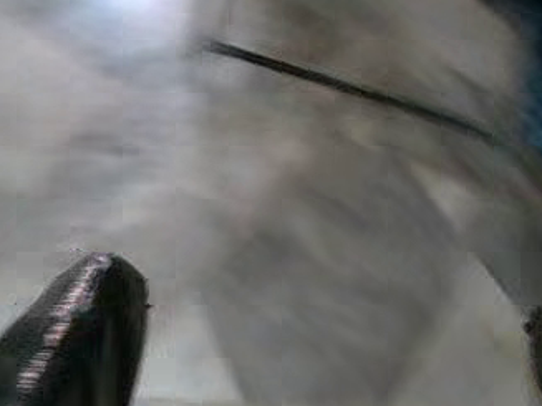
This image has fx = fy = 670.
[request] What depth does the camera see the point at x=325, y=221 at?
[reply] 40.1 in
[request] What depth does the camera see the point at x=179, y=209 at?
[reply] 38.4 in
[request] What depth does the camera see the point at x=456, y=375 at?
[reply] 35.7 in
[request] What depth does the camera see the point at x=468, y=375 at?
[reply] 35.8 in
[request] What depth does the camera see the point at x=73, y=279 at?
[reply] 3.5 in
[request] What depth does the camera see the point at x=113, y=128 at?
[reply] 41.0 in
